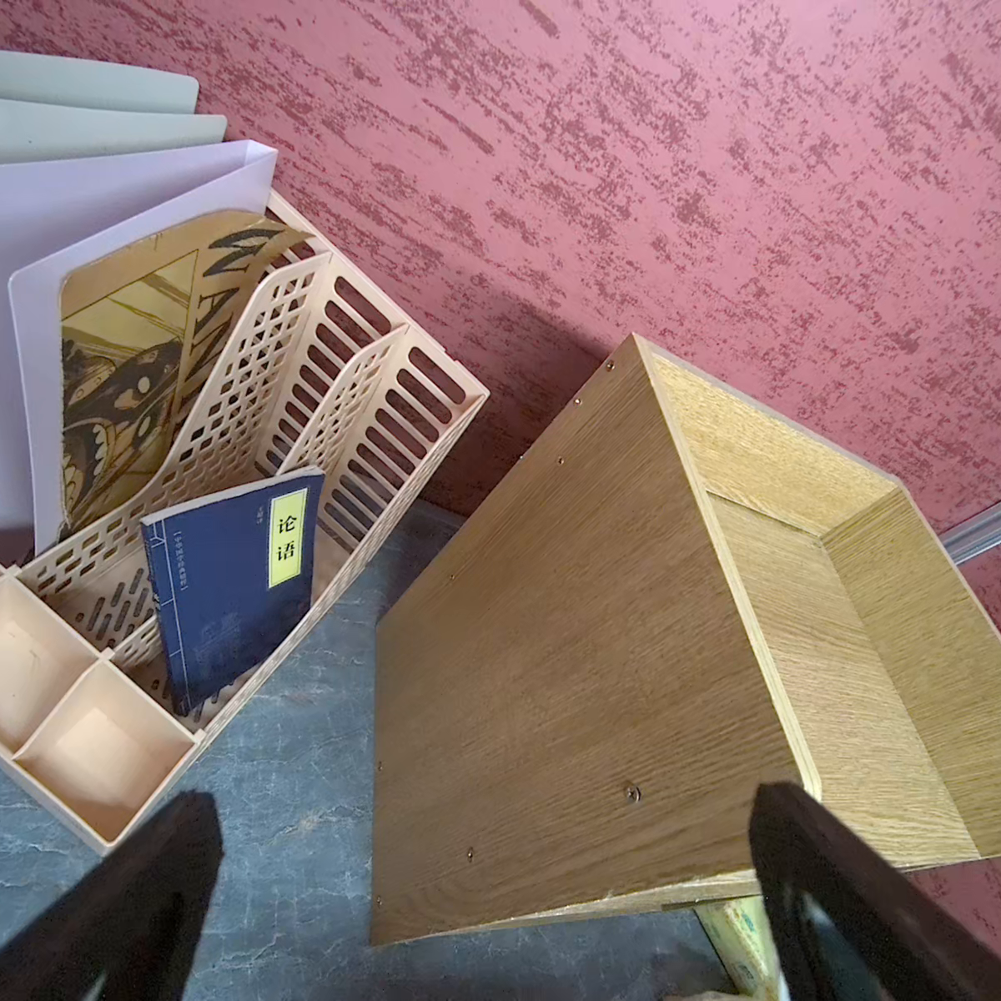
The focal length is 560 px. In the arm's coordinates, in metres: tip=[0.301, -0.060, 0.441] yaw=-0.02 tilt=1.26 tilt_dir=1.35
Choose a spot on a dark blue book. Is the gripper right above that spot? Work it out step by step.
Dark blue book: pixel (228, 547)
Spot straight below the gripper: (144, 981)
Gap right in the picture ~ -0.043 m (measured in the arm's xy plane; from this camera angle, the point appears right of the landing spot)
Gap up in the picture ~ 0.230 m
Picture right, in the arm's axes = (cos(yaw), sin(yaw)) = (cos(-0.02), sin(-0.02)) = (1.000, -0.020)
Picture up, in the arm's axes = (-sin(yaw), cos(yaw)) = (0.020, 1.000)
Move = gap right * picture right + gap up * picture up = -0.043 * (1.000, -0.020) + 0.230 * (0.020, 1.000) = (-0.038, 0.231) m
Goal = tip + move = (0.301, -0.060) + (-0.038, 0.231) = (0.263, 0.171) m
Length of the move = sqrt((-0.038)**2 + 0.231**2) = 0.234 m
Lined up (within 0.02 m)? 0.234 >= 0.02, so no
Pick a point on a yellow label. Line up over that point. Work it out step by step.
Yellow label: pixel (289, 505)
Spot straight below the gripper: (144, 981)
Gap right in the picture ~ -0.012 m (measured in the arm's xy plane; from this camera angle, the point appears right of the landing spot)
Gap up in the picture ~ 0.267 m
Picture right, in the arm's axes = (cos(yaw), sin(yaw)) = (cos(-0.02), sin(-0.02)) = (1.000, -0.020)
Picture up, in the arm's axes = (-sin(yaw), cos(yaw)) = (0.020, 1.000)
Move = gap right * picture right + gap up * picture up = -0.012 * (1.000, -0.020) + 0.267 * (0.020, 1.000) = (-0.007, 0.267) m
Goal = tip + move = (0.301, -0.060) + (-0.007, 0.267) = (0.294, 0.207) m
Length of the move = sqrt((-0.007)**2 + 0.267**2) = 0.267 m
Already lined up (within 0.02 m)? 0.267 >= 0.02, so no
